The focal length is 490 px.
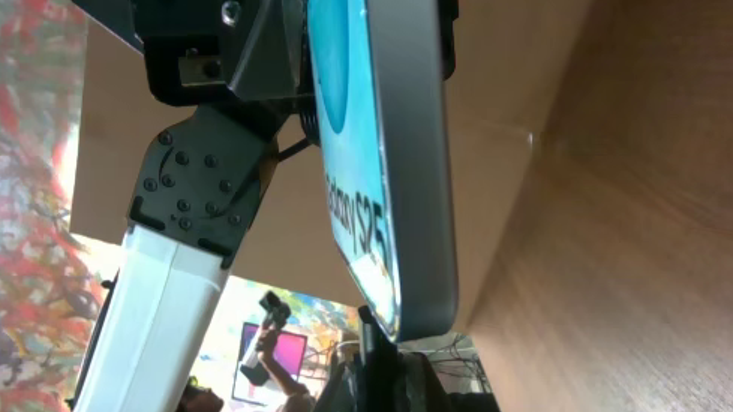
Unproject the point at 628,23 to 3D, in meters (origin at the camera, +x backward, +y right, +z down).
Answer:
(-0.640, 0.350, -0.244)

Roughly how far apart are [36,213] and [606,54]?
2.496m

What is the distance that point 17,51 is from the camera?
2.101m

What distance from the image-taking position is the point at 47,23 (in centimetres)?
207.3

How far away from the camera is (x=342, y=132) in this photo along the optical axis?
76mm

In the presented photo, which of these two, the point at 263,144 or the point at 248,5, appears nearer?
the point at 248,5

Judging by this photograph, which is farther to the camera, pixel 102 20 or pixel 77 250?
pixel 77 250

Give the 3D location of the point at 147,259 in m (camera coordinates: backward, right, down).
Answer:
(-0.258, -0.115, 0.029)

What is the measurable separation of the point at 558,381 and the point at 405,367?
59.9cm

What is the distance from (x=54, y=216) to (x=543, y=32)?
2.347 meters

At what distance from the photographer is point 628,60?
2.030ft

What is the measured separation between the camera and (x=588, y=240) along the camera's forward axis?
61.3 cm

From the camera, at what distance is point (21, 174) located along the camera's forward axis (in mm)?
2242

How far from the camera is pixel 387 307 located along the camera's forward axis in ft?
0.192

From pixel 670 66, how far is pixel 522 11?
0.289 meters

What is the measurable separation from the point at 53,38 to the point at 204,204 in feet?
7.681

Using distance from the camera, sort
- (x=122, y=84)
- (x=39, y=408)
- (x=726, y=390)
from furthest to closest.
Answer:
(x=39, y=408)
(x=122, y=84)
(x=726, y=390)

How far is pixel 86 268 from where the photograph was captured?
237.9 centimetres

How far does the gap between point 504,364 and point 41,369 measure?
2.662 metres

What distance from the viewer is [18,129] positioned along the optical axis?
2.187 m

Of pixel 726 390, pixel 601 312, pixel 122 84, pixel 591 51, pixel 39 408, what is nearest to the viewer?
pixel 726 390

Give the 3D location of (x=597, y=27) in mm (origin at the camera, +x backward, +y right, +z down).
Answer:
(-718, 345, -267)
